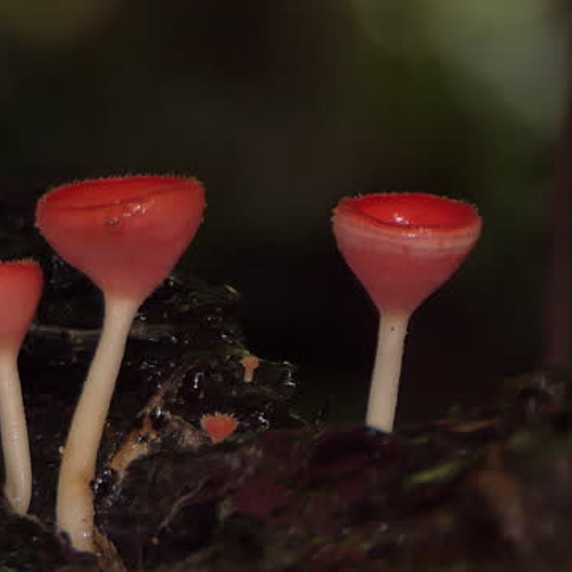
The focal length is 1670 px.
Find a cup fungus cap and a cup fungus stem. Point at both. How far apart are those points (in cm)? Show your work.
Cup fungus cap: at (123, 228), depth ≈ 15.0 cm
Cup fungus stem: at (91, 423), depth ≈ 15.9 cm
Offset across the image ≈ 1.9 cm
Depth offset = 15.9 - 15.0 = 0.9 cm
Total distance = sqrt(offset across the image^2 + depth offset^2) = sqrt(1.9^2 + 0.9^2) = 2.1 cm
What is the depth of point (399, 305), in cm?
15.6
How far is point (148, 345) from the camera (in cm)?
18.0
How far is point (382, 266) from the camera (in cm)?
15.2
